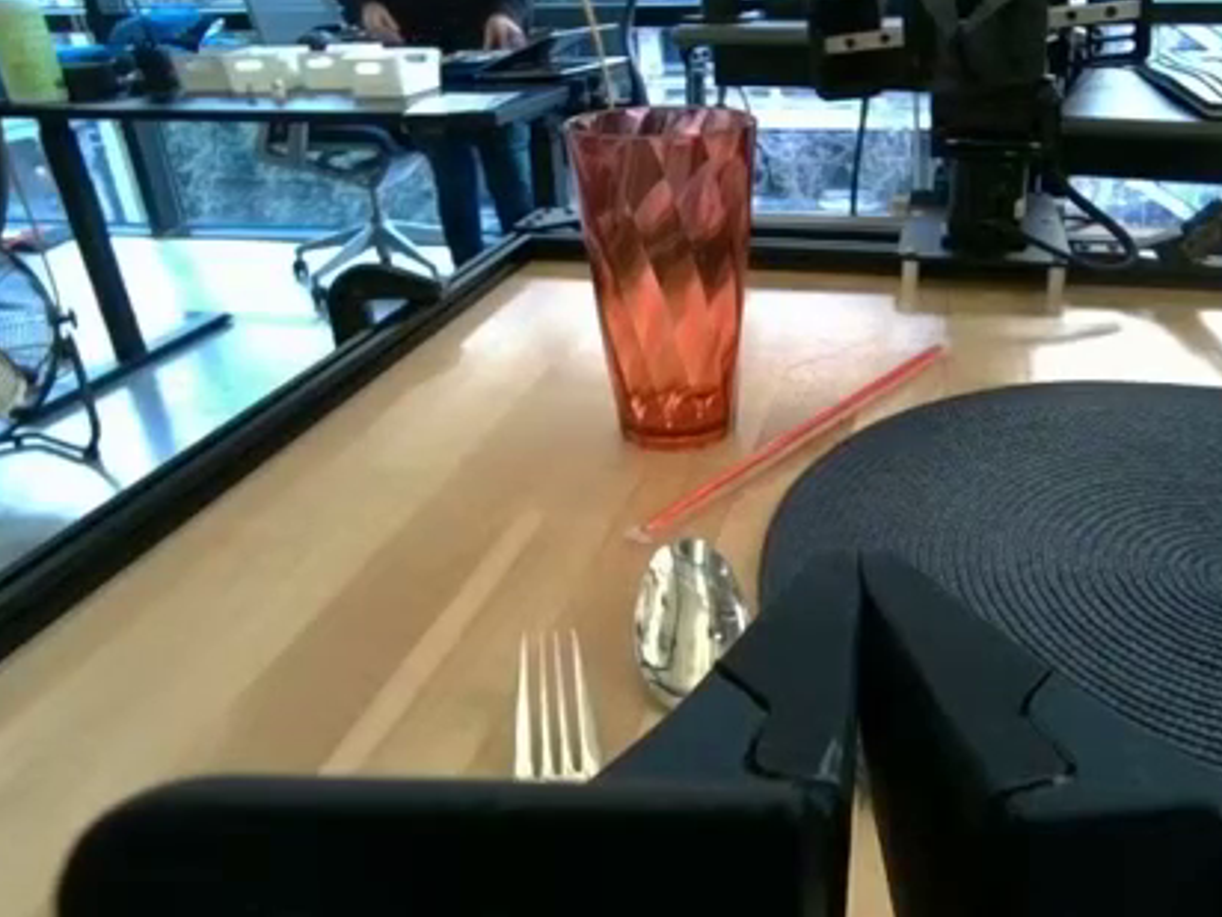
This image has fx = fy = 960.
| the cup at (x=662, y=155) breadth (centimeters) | 7 |
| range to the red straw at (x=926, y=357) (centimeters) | 62 |
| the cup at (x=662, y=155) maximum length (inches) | 7 |
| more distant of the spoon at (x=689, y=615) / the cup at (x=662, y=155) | cup |
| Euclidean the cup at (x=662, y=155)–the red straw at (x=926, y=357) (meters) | 0.25 |
